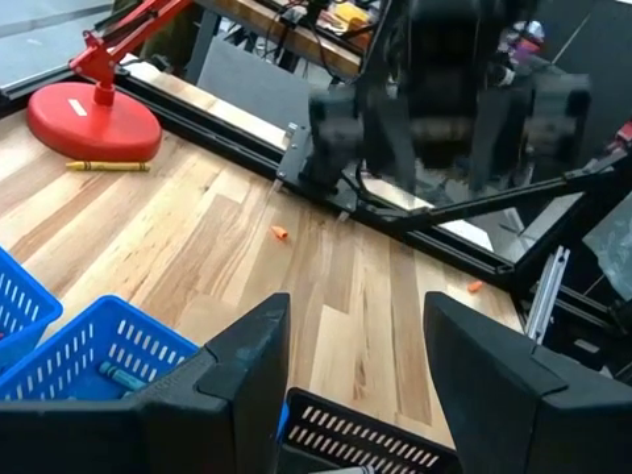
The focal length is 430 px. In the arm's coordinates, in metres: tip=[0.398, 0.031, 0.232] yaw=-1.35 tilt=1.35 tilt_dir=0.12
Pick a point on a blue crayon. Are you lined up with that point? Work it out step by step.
Blue crayon: at (109, 369)
Spot straight below the gripper: below the image
Offset right in the image ≈ -0.078 m
Offset up in the image ≈ 0.124 m
Image right, in the arm's axes = (cos(yaw), sin(yaw)) = (cos(-1.35), sin(-1.35)) = (0.219, -0.976)
Image up, in the arm's axes = (-sin(yaw), cos(yaw)) = (0.976, 0.219)
Move = offset right × image right + offset up × image up = -0.078 × (0.219, -0.976) + 0.124 × (0.976, 0.219) = (0.104, 0.103) m
Target = tip + move = (0.398, 0.031) + (0.104, 0.103) = (0.502, 0.134) m
Distance to move = √(0.104² + 0.103²) = 0.146 m
Lined up (within 0.02 m)? 0.146 ≥ 0.02, so no
